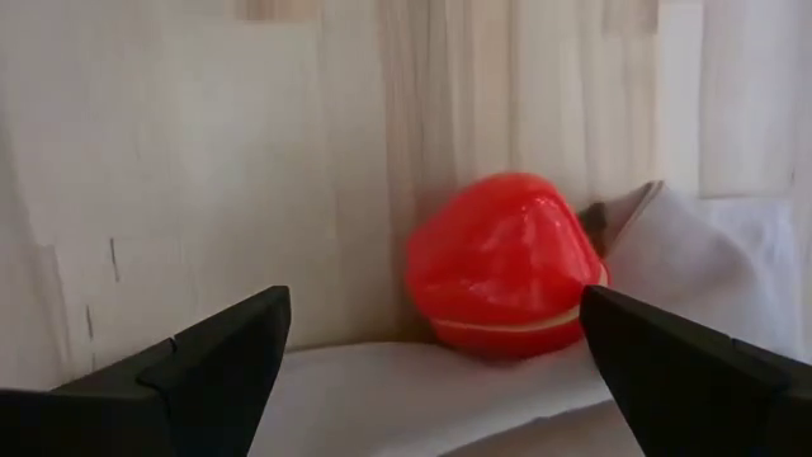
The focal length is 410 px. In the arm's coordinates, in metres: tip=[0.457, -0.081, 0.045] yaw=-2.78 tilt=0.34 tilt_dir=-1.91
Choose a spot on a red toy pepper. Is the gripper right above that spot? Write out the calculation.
Red toy pepper: pixel (503, 265)
Going straight down, the gripper lands at: (421, 282)
Gap right in the picture ≈ 0.021 m
Gap up in the picture ≈ 0.007 m
Picture right, in the arm's axes = (cos(yaw), sin(yaw)) = (cos(-2.78), sin(-2.78)) = (-0.935, -0.354)
Picture up, in the arm's axes = (-sin(yaw), cos(yaw)) = (0.354, -0.935)
Move = gap right × picture right + gap up × picture up = 0.021 × (-0.935, -0.354) + 0.007 × (0.354, -0.935) = (-0.017, -0.014) m
New position = tip + move = (0.457, -0.081) + (-0.017, -0.014) = (0.440, -0.095) m
Length of the move = √((-0.017)² + (-0.014)²) = 0.022 m
Lined up (within 0.02 m)? 0.022 ≥ 0.02, so no
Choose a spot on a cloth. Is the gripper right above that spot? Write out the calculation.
Cloth: pixel (687, 239)
Going straight down, the gripper lands at: (421, 282)
Gap right in the picture ≈ 0.119 m
Gap up in the picture ≈ 0.009 m
Picture right, in the arm's axes = (cos(yaw), sin(yaw)) = (cos(-2.78), sin(-2.78)) = (-0.935, -0.354)
Picture up, in the arm's axes = (-sin(yaw), cos(yaw)) = (0.354, -0.935)
Move = gap right × picture right + gap up × picture up = 0.119 × (-0.935, -0.354) + 0.009 × (0.354, -0.935) = (-0.108, -0.051) m
New position = tip + move = (0.457, -0.081) + (-0.108, -0.051) = (0.349, -0.132) m
Length of the move = √((-0.108)² + (-0.051)²) = 0.119 m
Lined up (within 0.02 m)? 0.119 ≥ 0.02, so no
